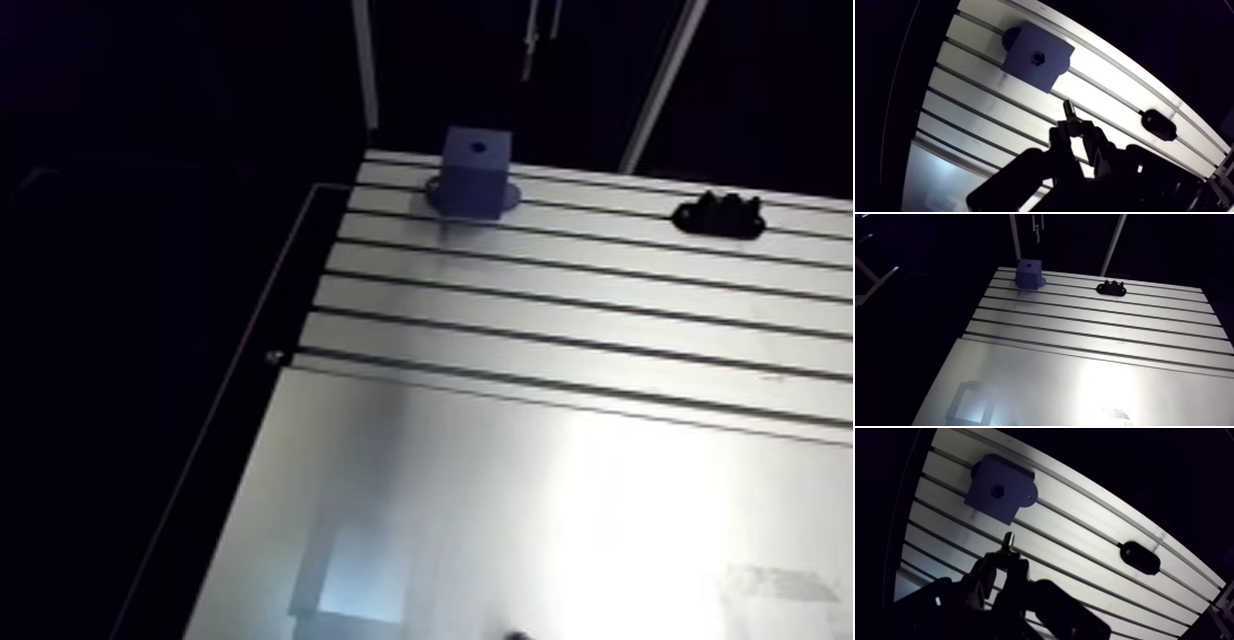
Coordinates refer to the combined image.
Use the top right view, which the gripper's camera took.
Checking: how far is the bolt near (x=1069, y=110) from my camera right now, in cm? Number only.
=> 19.6
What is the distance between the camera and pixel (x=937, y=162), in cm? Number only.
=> 42.1
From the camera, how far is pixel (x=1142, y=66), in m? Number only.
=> 0.360
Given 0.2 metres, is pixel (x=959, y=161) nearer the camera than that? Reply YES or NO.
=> NO
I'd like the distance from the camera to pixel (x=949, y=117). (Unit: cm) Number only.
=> 39.3
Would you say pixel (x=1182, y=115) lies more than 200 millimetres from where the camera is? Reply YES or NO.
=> YES
